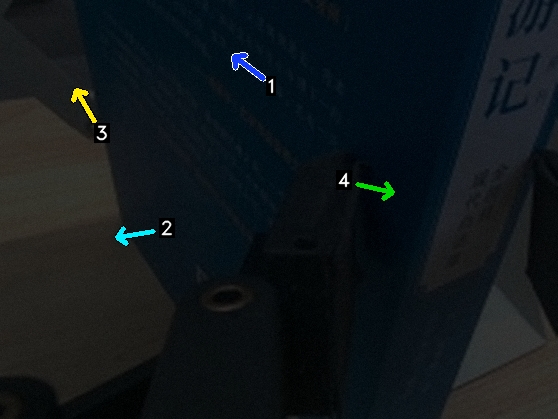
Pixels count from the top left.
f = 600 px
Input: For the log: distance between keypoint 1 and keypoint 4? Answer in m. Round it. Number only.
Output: 0.06
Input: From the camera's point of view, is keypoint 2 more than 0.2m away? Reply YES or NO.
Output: YES
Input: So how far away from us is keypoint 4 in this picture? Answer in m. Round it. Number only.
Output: 0.08
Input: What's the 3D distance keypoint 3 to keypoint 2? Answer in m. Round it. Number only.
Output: 0.07
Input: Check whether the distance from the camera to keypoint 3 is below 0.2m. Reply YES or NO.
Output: NO
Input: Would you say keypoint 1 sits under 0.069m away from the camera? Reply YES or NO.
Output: NO
